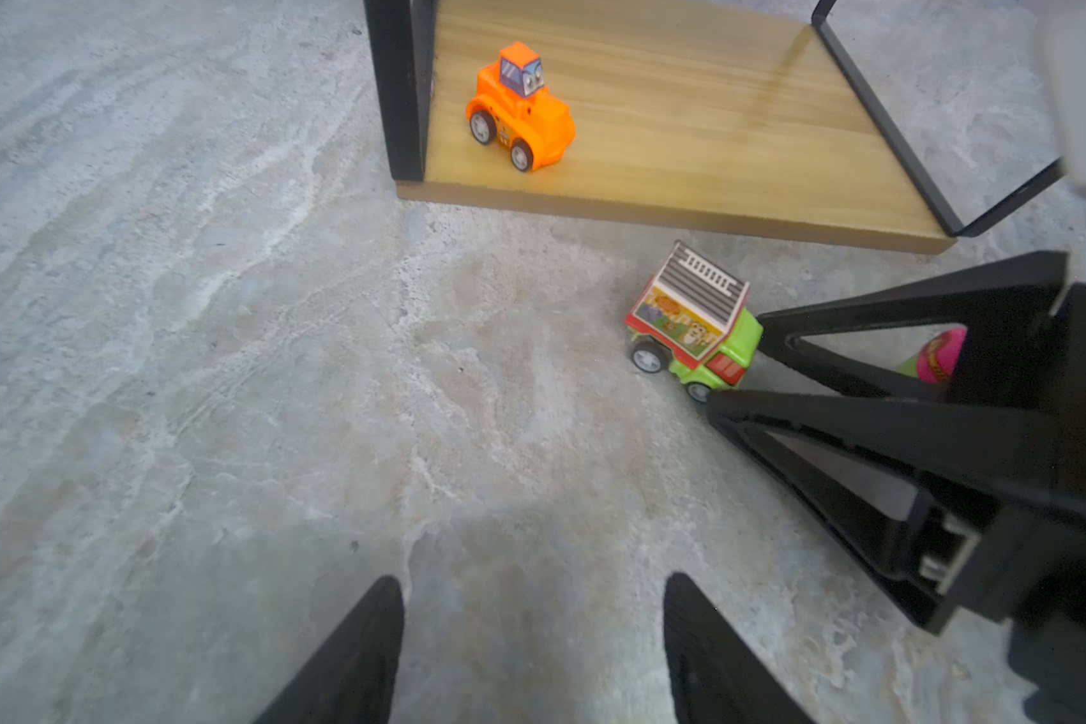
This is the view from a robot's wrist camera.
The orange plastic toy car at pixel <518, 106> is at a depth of 17.9 centimetres.
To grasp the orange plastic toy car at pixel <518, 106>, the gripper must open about 3.8 centimetres.
